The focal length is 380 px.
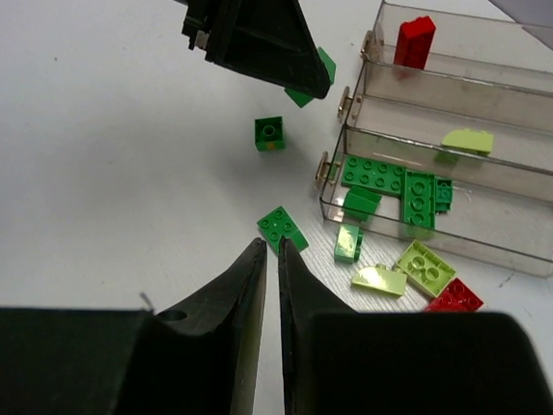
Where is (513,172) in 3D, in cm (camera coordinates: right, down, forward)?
(21.4, -3.2, 33.1)

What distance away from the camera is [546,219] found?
14.20 inches

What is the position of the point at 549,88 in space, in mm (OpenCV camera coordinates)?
(301, -132, 402)

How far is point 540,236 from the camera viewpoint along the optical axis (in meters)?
0.357

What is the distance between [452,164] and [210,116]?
279 mm

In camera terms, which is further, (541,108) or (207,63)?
(207,63)

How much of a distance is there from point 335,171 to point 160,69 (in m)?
0.285

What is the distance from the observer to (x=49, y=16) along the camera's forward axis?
1.855 feet

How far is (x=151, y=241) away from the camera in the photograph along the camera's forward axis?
42.1 cm

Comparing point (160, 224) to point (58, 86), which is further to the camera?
point (58, 86)

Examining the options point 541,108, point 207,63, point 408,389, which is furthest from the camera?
point 207,63

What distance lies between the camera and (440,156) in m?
0.350

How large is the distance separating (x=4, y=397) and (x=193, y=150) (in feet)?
1.426

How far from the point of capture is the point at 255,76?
239 mm

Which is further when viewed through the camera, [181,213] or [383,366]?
[181,213]

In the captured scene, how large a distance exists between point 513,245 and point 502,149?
10.5 centimetres

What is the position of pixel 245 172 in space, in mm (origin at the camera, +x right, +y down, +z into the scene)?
(-35, -40, 430)

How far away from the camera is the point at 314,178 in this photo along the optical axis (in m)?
0.415

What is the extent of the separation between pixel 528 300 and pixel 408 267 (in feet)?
0.372

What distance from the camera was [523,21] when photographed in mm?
435

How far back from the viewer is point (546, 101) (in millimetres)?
345

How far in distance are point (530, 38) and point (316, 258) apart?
12.72 inches

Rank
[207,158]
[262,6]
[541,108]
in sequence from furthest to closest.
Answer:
1. [207,158]
2. [541,108]
3. [262,6]
